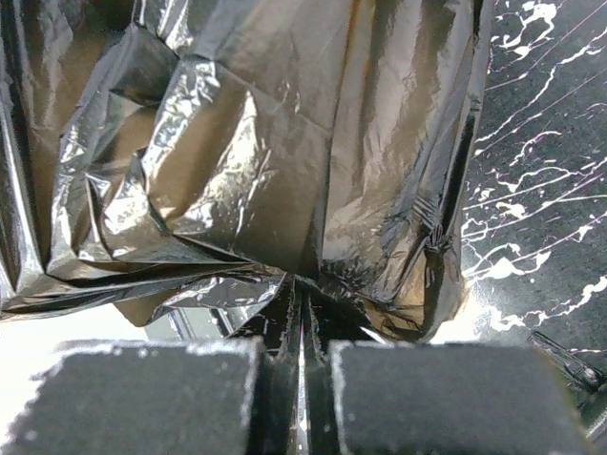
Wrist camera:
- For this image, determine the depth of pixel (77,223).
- Approximately 3.6 inches.
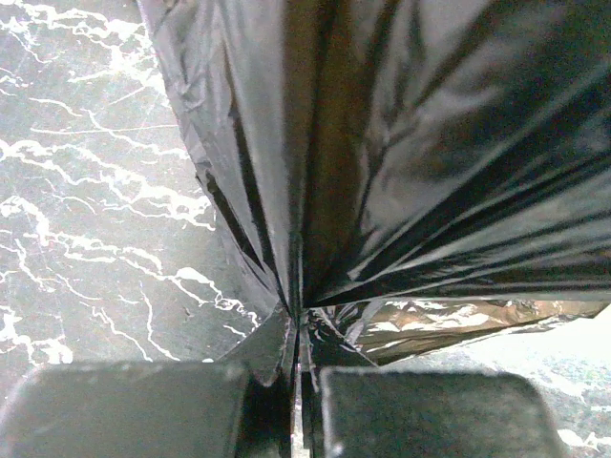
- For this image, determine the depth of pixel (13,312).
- Approximately 11.5 inches.
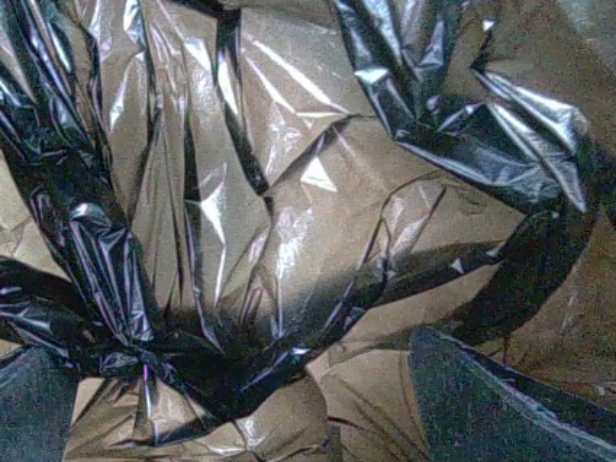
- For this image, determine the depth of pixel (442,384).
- Approximately 4.9 inches.
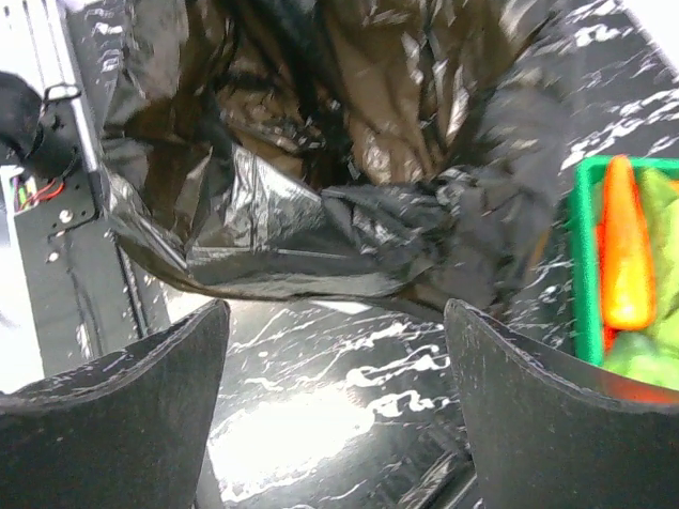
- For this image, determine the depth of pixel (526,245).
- Approximately 7.0 inches.
